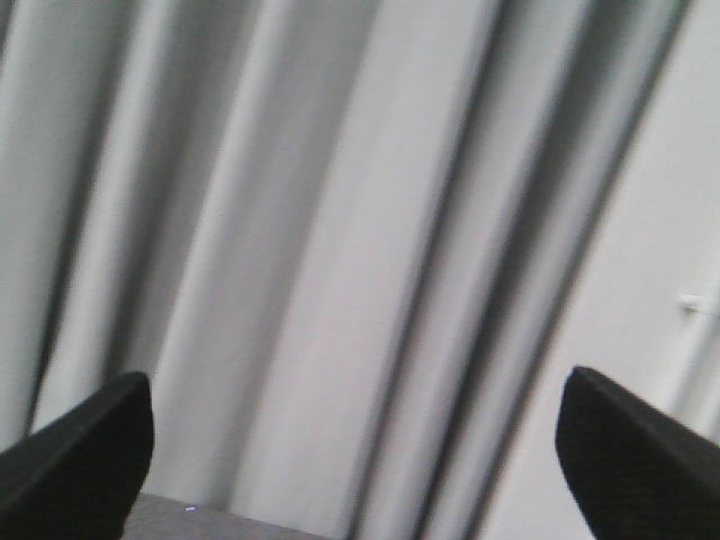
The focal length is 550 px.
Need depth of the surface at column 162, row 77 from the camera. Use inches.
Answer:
21.2
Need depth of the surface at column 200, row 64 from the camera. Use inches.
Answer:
22.4
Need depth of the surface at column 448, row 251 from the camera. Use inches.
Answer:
22.7
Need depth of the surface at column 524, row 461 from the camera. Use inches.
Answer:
23.6
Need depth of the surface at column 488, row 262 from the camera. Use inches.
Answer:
22.3
